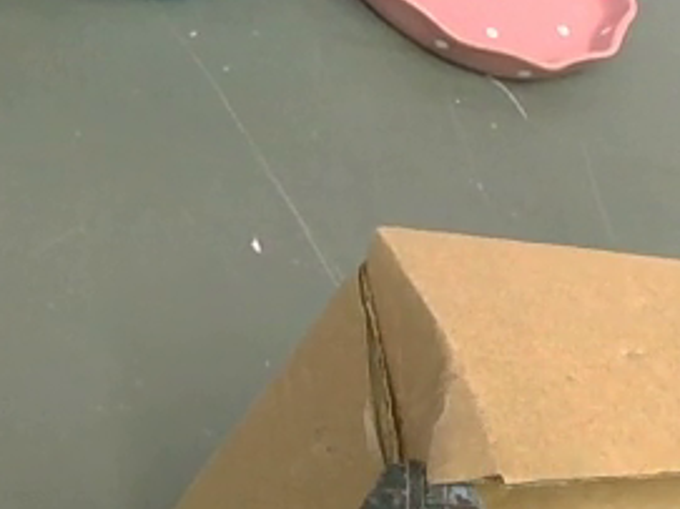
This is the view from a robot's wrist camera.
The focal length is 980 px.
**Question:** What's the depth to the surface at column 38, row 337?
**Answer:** 0.334 m

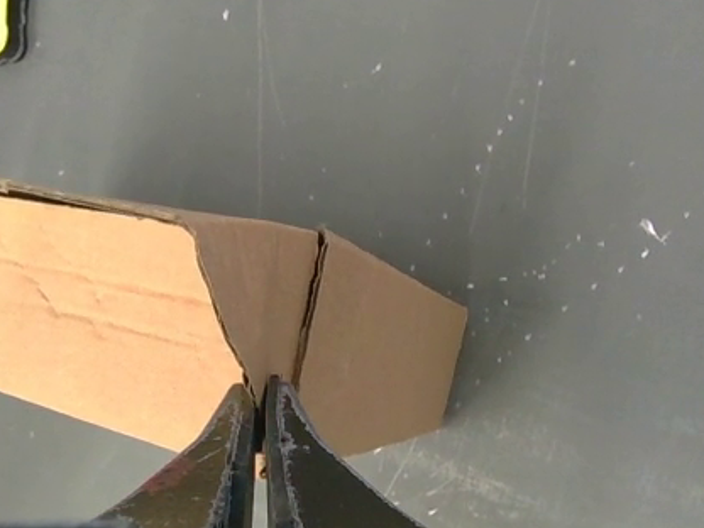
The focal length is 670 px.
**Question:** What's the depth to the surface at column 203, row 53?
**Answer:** 0.417 m

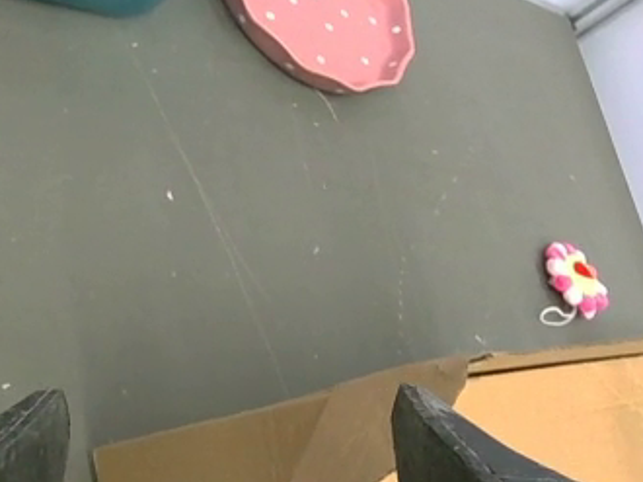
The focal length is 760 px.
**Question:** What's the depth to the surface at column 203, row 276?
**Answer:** 0.451 m

